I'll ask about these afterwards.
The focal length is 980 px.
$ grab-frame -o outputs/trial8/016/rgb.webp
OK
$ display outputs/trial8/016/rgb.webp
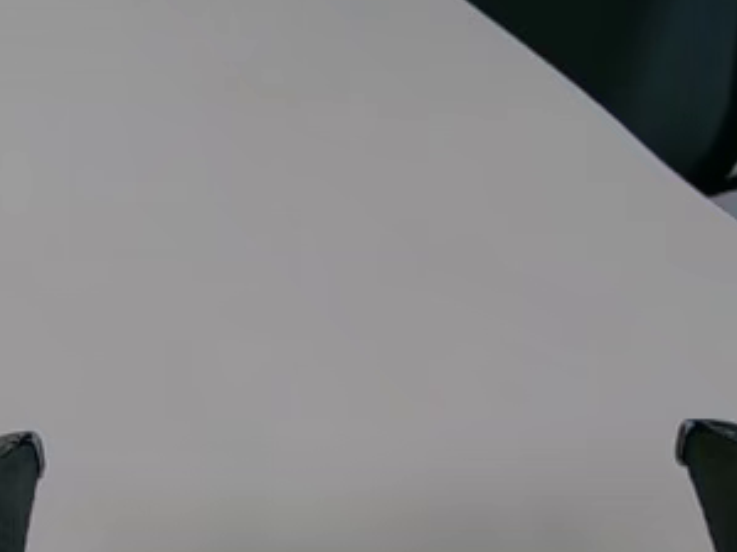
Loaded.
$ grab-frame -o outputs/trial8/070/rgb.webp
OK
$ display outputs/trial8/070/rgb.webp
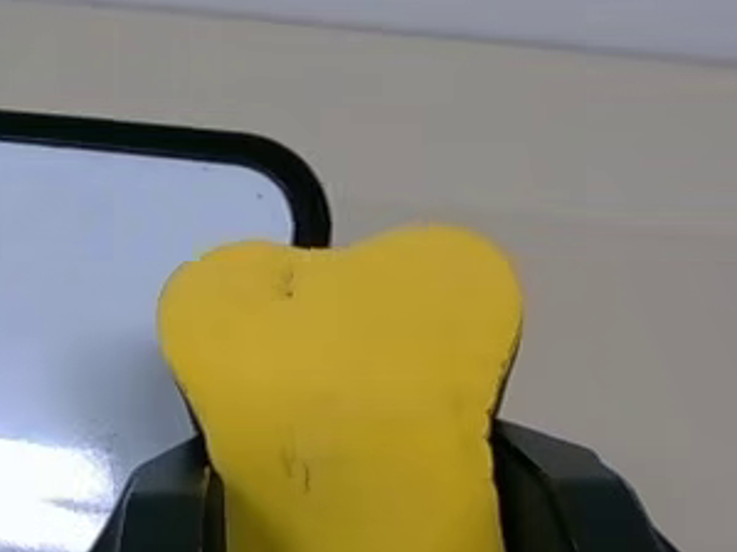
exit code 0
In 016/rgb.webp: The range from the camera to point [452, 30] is 17.2 inches.
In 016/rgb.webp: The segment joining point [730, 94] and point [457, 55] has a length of 22.3 inches.
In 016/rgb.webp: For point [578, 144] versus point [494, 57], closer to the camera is point [578, 144].
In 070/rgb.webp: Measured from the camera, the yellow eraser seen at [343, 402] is 3.7 inches away.
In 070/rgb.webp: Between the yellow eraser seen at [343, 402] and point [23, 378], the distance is 1.8 inches.
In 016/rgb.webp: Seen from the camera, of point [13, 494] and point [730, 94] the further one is point [730, 94].
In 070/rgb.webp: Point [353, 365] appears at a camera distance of 3.8 inches.
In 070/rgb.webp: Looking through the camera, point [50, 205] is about 5.2 inches away.
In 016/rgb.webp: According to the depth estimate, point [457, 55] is 15.9 inches from the camera.
